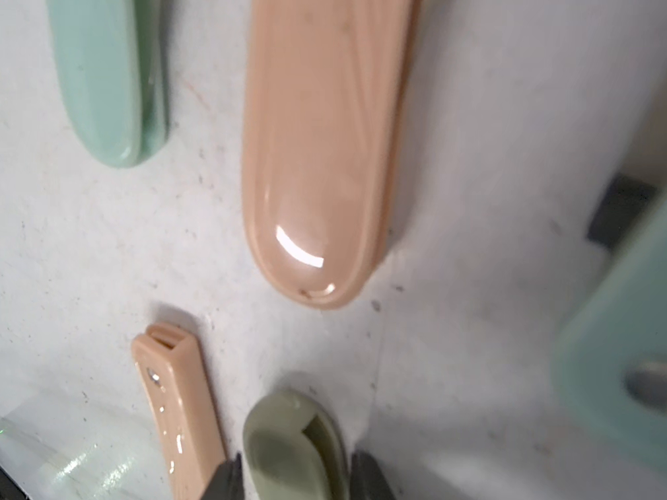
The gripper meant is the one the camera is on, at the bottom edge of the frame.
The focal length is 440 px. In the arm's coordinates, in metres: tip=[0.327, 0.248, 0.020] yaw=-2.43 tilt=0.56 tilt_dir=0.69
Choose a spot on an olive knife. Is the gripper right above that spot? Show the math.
Olive knife: at (280, 438)
Going straight down, the gripper lands at: (296, 485)
Offset right in the image ≈ -0.003 m
Offset up in the image ≈ 0.012 m
Image right, in the arm's axes = (cos(yaw), sin(yaw)) = (cos(-2.43), sin(-2.43)) = (-0.757, -0.653)
Image up, in the arm's axes = (-sin(yaw), cos(yaw)) = (0.653, -0.757)
Move = offset right × image right + offset up × image up = -0.003 × (-0.757, -0.653) + 0.012 × (0.653, -0.757) = (0.010, -0.007) m
New position = tip + move = (0.327, 0.248) + (0.010, -0.007) = (0.337, 0.241) m
Length of the move = √(0.010² + (-0.007)²) = 0.012 m
Lined up (within 0.02 m)? 0.012 < 0.02, so yes
